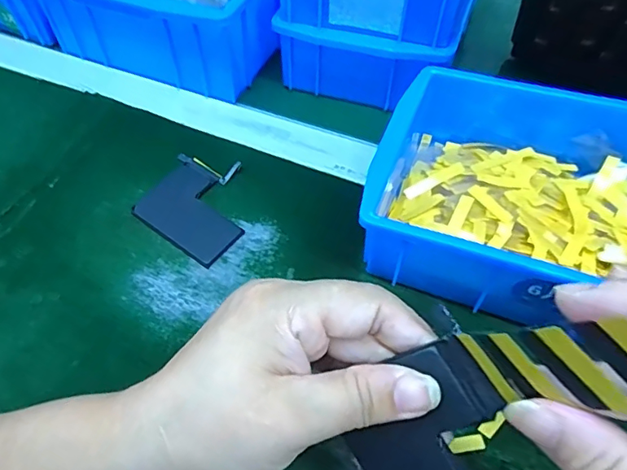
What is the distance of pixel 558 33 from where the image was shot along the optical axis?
16.29 inches

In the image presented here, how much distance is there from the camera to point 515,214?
12.48 inches

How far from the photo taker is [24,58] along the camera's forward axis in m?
0.456

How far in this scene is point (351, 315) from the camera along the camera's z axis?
176mm

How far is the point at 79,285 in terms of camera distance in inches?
12.21

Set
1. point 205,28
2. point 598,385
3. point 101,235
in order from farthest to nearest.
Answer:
point 205,28 → point 101,235 → point 598,385

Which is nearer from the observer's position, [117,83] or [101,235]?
[101,235]

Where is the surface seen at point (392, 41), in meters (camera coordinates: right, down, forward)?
(0.051, -0.131, 0.365)

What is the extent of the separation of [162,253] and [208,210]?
0.150ft

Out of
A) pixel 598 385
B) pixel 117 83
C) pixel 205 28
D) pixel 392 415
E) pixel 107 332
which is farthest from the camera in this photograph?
pixel 117 83

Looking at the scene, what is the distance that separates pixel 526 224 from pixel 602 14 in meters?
0.161

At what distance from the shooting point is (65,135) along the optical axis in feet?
1.293

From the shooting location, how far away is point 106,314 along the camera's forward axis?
29.9 cm

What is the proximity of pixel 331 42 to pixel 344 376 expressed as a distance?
282 mm

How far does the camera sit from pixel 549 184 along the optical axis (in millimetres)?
329

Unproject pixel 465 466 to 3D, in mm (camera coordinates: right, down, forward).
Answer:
(74, 117, 263)

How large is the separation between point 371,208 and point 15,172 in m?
0.276

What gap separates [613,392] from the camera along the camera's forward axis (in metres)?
0.139

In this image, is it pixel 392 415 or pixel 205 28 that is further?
pixel 205 28

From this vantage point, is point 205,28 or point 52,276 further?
point 205,28

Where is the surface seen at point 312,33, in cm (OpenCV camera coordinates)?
(-0.4, -14.7, 38.3)

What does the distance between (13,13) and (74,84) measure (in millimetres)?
114

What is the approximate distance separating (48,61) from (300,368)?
42.1 cm
